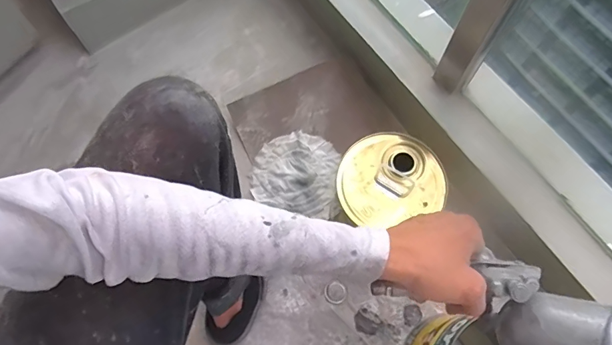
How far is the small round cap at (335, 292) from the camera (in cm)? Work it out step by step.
Opposite edges: (335, 280), (335, 305)
True size ≈ 4.4 cm
Size in pixels = 305 - 280 = 25 px
Focal length ≈ 420 px
Distance from the camera = focal length * true size / size in pixels = 420 * 4.4 / 25 = 73.9 cm
